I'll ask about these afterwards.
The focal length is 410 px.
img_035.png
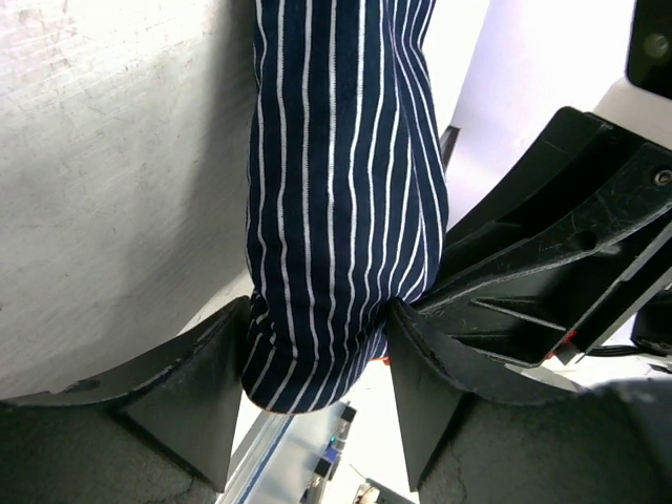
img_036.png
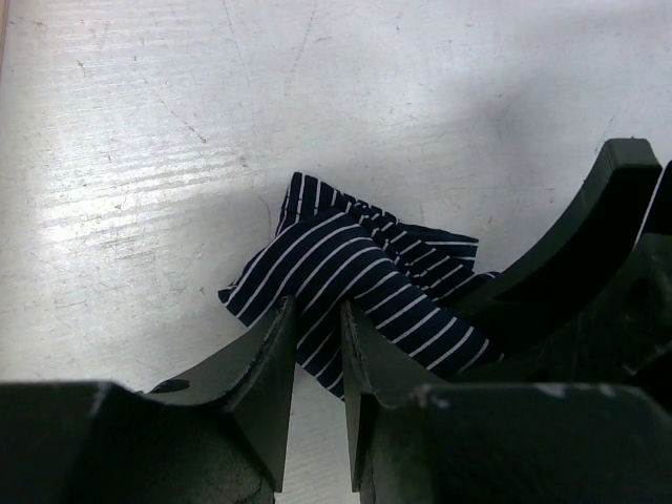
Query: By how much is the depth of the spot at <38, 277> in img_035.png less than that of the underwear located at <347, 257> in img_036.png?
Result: 0.066 m
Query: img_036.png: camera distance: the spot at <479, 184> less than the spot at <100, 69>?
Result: no
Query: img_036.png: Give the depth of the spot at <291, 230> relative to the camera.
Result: ~0.155 m
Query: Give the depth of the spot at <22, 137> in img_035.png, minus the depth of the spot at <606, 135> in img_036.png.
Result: -0.139 m
